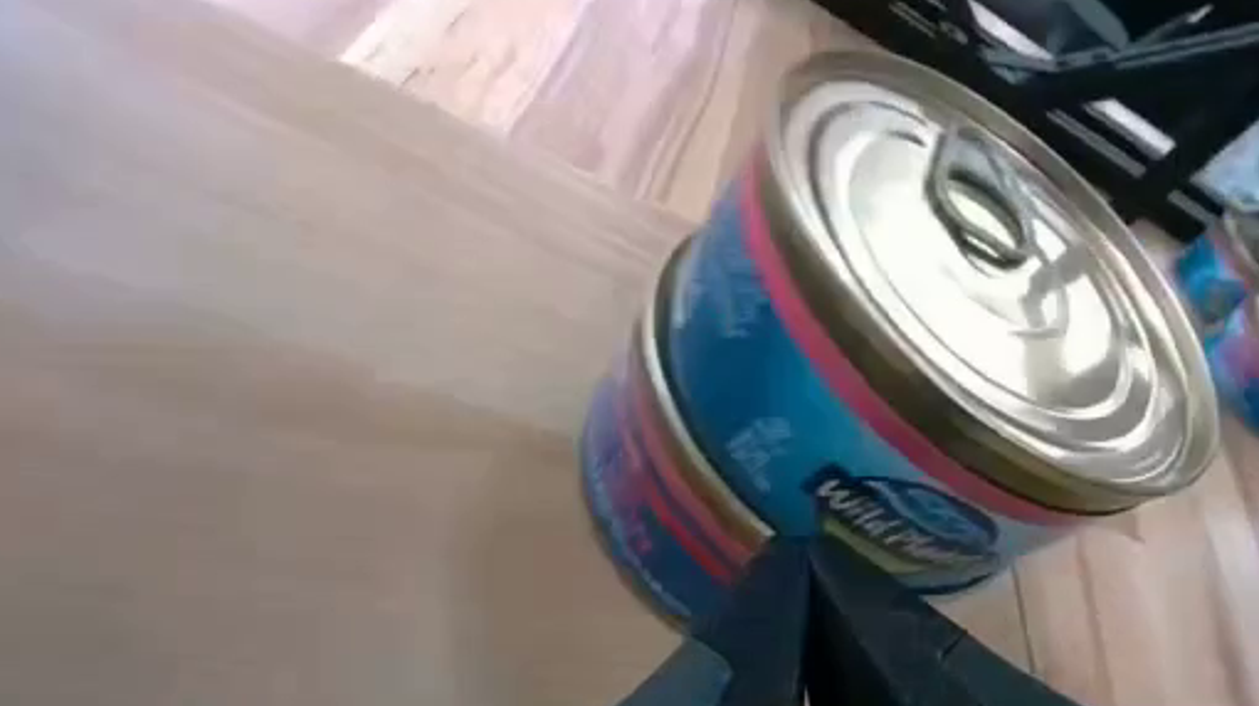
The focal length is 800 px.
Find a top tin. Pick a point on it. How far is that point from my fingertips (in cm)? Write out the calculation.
Where the fingertips would meet: at (809, 573), depth ≈ 11.0 cm
Top tin: at (986, 290), depth ≈ 11.1 cm
Forward = object depth - fingertip depth = 11.1 - 11.0 = 0.1 cm
Right of the fingertips ≈ 2.5 cm
Down from the fingertips ≈ -3.9 cm
Straight-line distance = √(forward² + right² + down²) = √(0.1² + 2.5² + (-3.9)²) = 4.6 cm
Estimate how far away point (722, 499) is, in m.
0.119
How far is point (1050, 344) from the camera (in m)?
0.111
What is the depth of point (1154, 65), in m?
0.482
